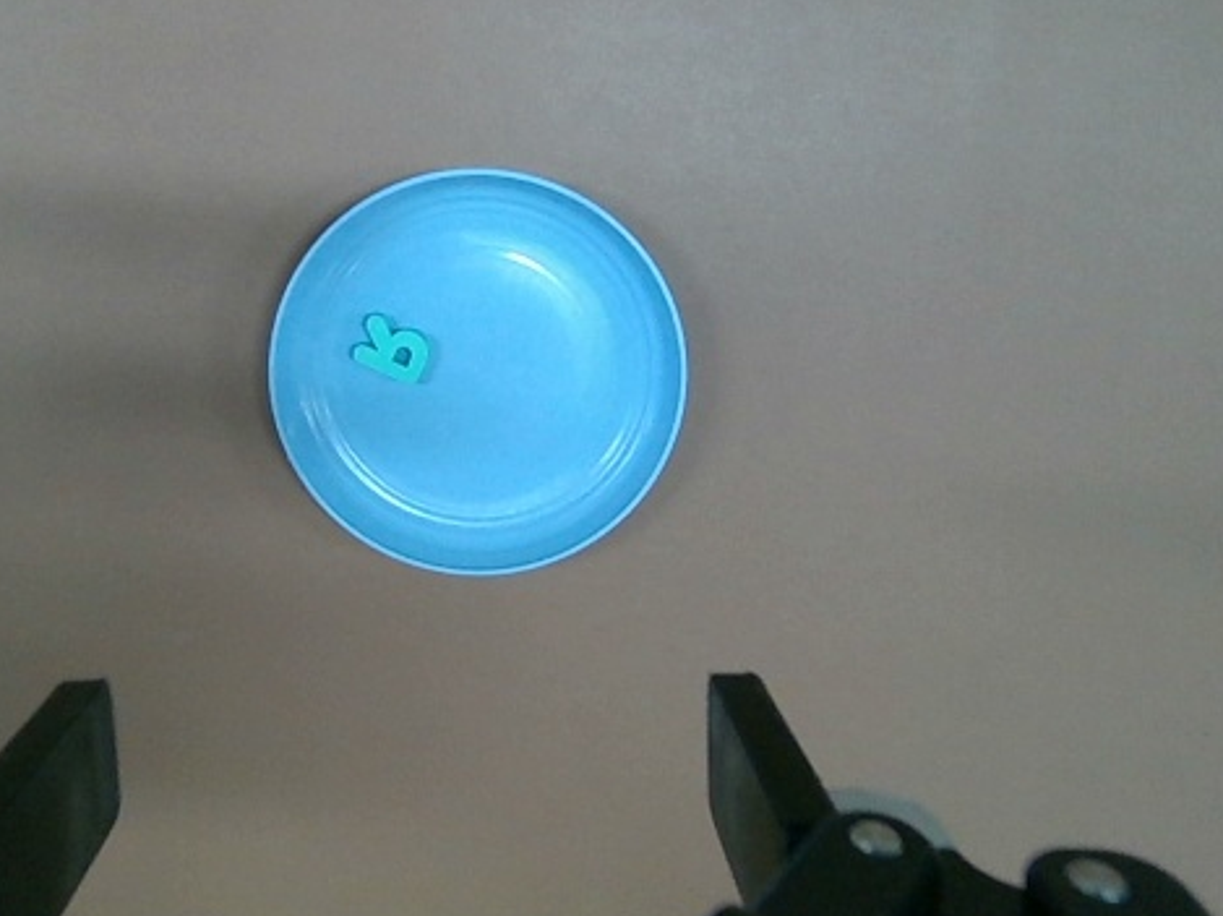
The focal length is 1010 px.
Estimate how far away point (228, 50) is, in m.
0.47
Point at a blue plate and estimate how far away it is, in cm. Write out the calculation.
Pixel: (478, 371)
Edge pixels: (269, 371), (684, 371)
Size in the image = 684 - 269 = 415 px
Physical size ~ 19.7 cm
Distance from the camera = focal length * physical size / size in the image = 1010 * 19.7 / 415 = 47.9 cm
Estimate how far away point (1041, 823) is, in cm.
54.1
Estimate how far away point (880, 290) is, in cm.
49.0
